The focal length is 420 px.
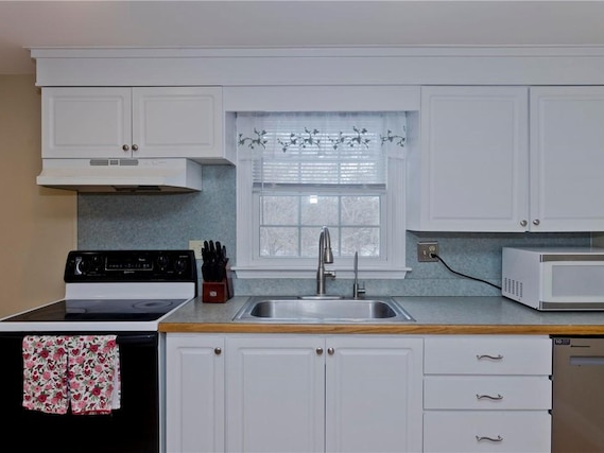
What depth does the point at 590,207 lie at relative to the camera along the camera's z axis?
206cm

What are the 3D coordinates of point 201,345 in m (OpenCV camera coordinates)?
(-0.43, 0.51, 1.78)

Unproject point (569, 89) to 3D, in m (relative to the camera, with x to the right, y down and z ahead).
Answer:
(1.32, -0.68, 2.06)

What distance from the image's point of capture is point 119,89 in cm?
207

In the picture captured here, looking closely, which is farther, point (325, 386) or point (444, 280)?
point (444, 280)

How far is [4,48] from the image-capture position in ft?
6.77

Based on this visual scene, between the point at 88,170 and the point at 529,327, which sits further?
the point at 88,170

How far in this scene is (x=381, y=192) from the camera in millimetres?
2441

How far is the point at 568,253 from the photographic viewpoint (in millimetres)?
1949

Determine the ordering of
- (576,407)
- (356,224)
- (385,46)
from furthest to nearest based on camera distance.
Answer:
(356,224) → (385,46) → (576,407)

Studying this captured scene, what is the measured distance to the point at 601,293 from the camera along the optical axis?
1.92 meters

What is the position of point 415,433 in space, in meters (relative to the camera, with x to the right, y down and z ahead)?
(0.48, 0.88, 1.76)

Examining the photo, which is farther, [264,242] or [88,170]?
[264,242]

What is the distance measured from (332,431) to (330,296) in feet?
2.42

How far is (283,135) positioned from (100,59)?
100 centimetres

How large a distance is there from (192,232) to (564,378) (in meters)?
1.94

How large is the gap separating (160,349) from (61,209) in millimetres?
1188

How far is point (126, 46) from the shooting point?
2.02m

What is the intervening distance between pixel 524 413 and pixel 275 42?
78.3 inches

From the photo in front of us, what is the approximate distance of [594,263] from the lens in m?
1.92

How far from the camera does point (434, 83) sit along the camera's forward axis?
2.06 metres

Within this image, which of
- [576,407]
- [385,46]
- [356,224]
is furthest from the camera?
[356,224]

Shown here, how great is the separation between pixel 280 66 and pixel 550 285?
1.66 meters
